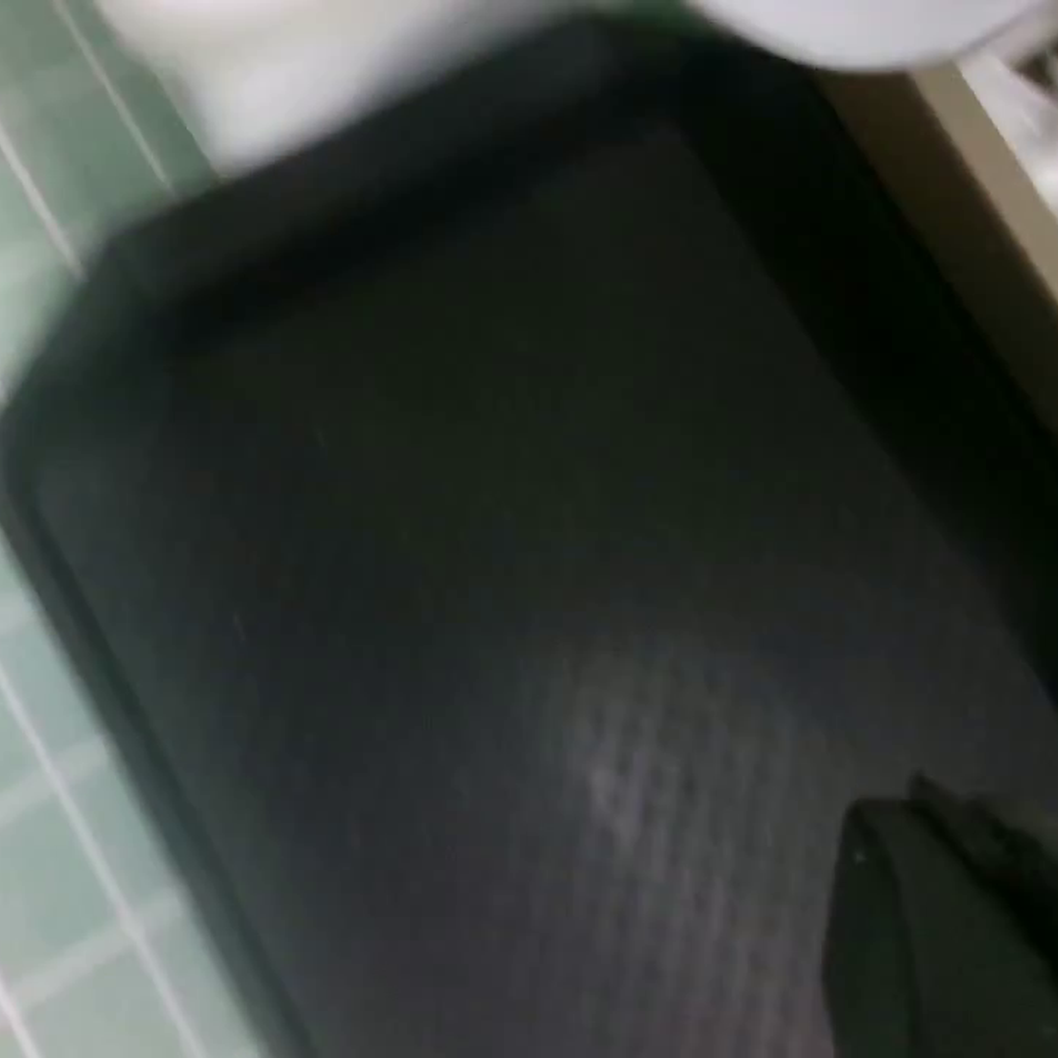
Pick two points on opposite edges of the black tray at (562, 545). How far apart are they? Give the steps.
Real size ~ 30.3 cm
Opposite edges: (191, 888), (1047, 448)
Size in pixels = sqrt((1047 - 191)**2 + (888 - 448)**2) = 962 px
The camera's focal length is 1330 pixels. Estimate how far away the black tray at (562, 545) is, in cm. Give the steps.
Distance from the camera = focal length * real size / size in pixels = 1330 * 30.3 / 962 = 41.9 cm
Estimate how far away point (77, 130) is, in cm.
43.0
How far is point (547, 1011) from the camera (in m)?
0.388
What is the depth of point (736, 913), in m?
0.399
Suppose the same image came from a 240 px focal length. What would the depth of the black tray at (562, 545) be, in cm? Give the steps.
Distance from the camera = focal length * real size / size in pixels = 240 * 30.3 / 962 = 7.6 cm
